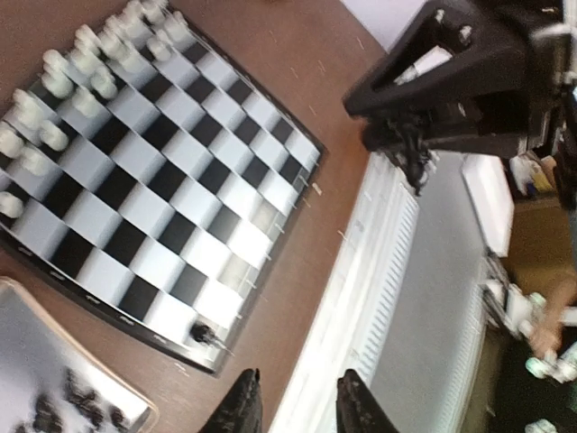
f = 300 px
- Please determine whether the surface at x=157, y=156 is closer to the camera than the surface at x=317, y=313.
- Yes
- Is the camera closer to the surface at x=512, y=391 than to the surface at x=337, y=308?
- No
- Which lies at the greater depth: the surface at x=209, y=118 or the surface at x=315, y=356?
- The surface at x=315, y=356
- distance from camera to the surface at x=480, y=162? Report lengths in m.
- 0.658m
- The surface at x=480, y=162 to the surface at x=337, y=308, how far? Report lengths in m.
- 0.569m
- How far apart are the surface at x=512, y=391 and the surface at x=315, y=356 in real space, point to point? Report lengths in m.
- 0.819m
